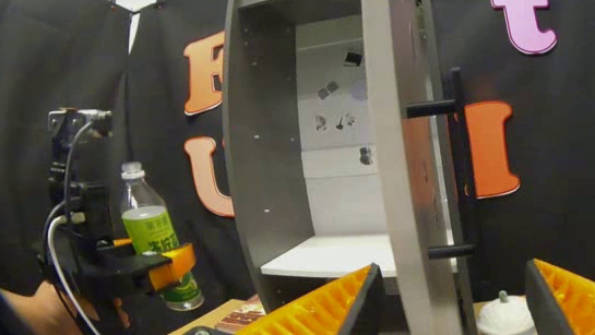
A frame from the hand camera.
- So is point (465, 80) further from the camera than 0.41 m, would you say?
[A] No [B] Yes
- [B]
